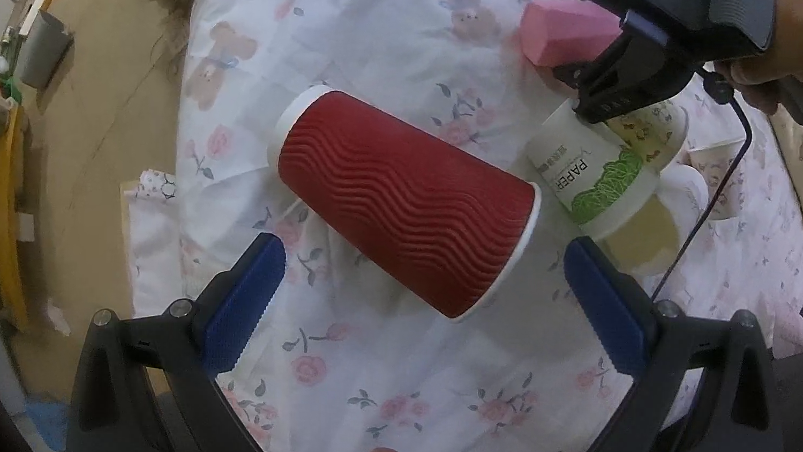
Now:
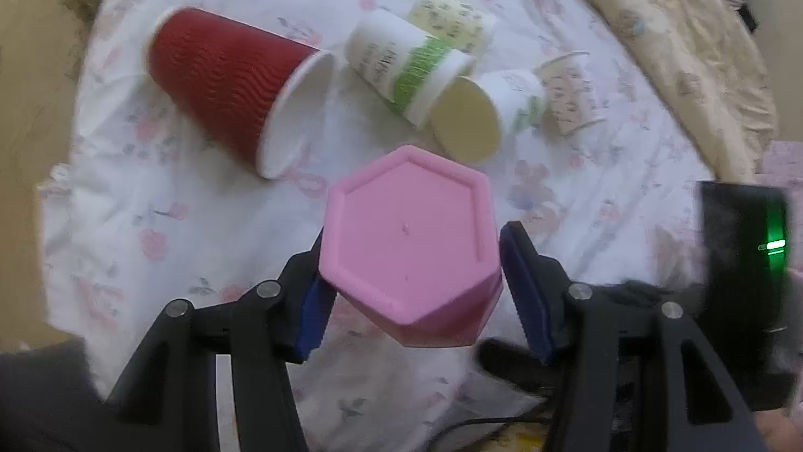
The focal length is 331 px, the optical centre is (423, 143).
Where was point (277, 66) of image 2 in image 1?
[491, 239]
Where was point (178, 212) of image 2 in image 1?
[336, 334]
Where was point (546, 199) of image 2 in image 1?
[680, 288]
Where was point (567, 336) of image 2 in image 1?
on the gripper
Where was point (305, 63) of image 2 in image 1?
[525, 235]
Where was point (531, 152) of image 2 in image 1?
hidden
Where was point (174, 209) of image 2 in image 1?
[332, 331]
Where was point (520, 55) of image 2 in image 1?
hidden
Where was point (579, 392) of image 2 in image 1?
on the gripper
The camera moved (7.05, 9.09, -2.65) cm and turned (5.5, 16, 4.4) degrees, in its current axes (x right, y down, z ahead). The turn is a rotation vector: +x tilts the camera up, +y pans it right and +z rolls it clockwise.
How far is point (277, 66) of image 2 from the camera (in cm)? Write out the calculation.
Match in image 1: (491, 239)
Lens distortion: too large to triangulate
Depth by eye ≈ 15.6 cm
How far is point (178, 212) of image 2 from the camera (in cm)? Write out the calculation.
Match in image 1: (336, 334)
Lens distortion: too large to triangulate
Depth by eye ≈ 16.4 cm
